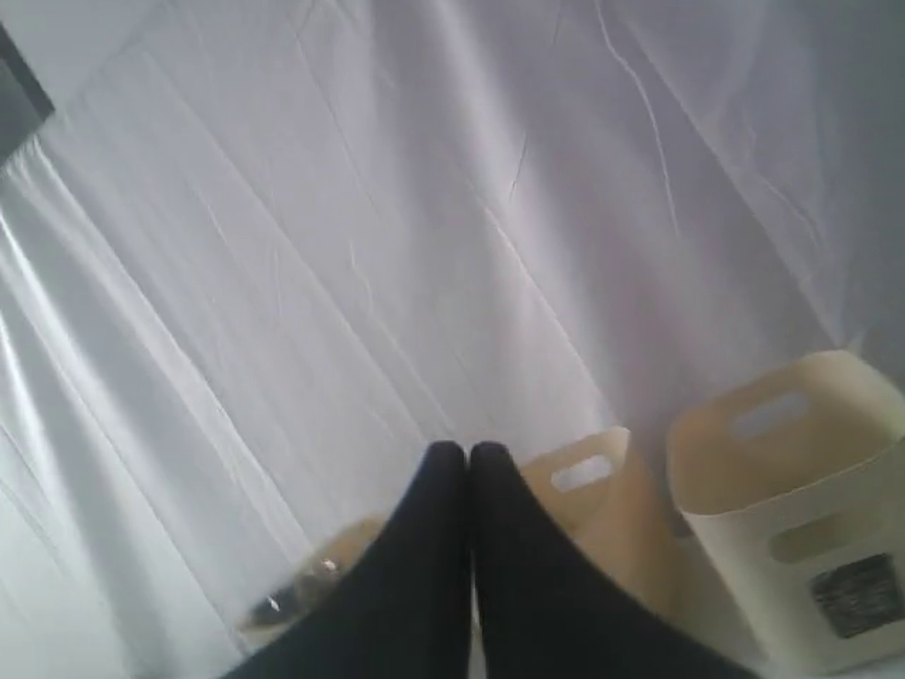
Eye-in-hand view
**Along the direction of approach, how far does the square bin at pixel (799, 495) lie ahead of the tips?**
303mm

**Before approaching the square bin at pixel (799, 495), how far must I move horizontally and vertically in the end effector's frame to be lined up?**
242mm right, 215mm down

